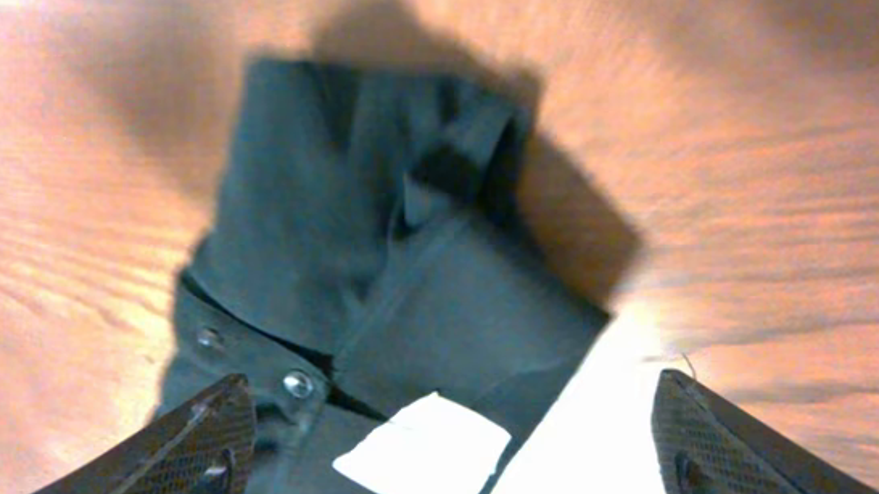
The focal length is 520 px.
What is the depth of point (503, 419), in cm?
20.8
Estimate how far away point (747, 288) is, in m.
0.203
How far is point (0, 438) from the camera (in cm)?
42.4
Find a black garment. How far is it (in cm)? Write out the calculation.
Position in the image: (369, 295)
Opposite edges: (181, 278), (604, 318)
Size in pixels = √((604 − 181)² + (318 − 278)²) = 425 px
Real size ≈ 18.2 cm
Depth = focal length × real size ÷ size in pixels = 520 × 18.2 ÷ 425 = 22.3 cm
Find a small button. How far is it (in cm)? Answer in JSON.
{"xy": [298, 385], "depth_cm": 21.5}
